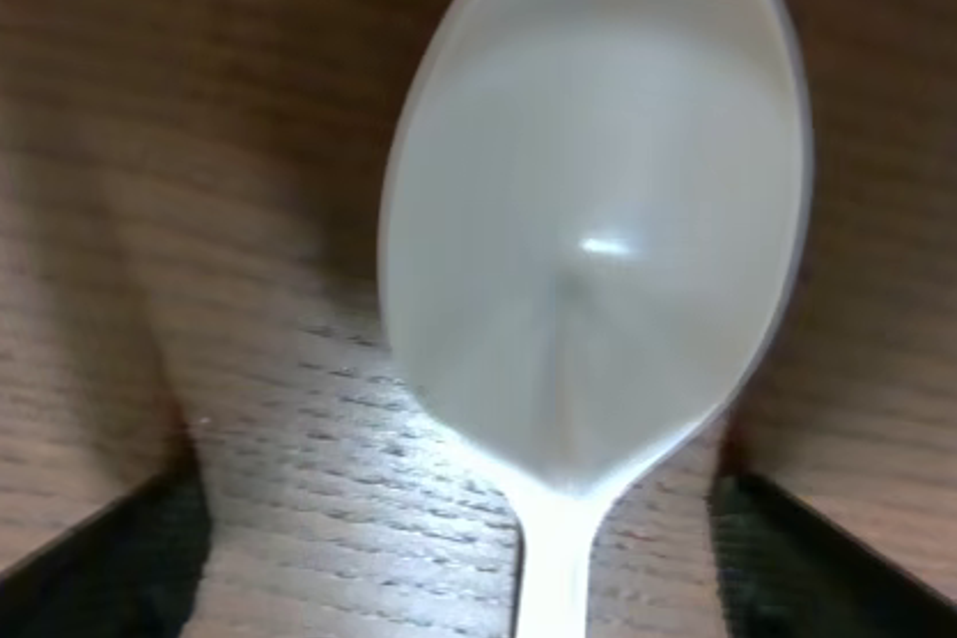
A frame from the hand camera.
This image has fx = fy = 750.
1. Which direction and how far sideways to align the fingertips with the white spoon at (600, 159)?
From here, 1.5 centimeters right.
2. I'd like the distance from the camera to the white spoon at (600, 159).
Roughly 7.0 centimeters from the viewpoint.
3. What's the image-vertical offset of the white spoon at (600, 159) from the gripper's line in the wrist camera?
4.9 centimeters up in the wrist view.
